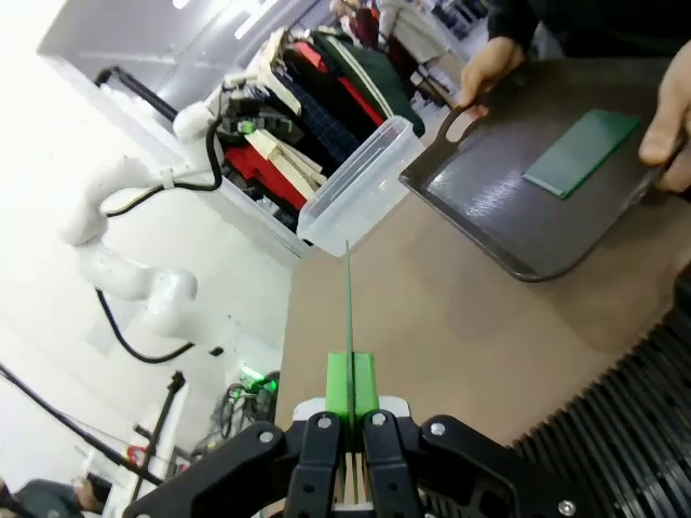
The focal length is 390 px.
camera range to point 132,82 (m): 1.87
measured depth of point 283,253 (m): 2.24
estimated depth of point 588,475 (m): 0.19
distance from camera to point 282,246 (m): 2.31
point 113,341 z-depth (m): 2.22
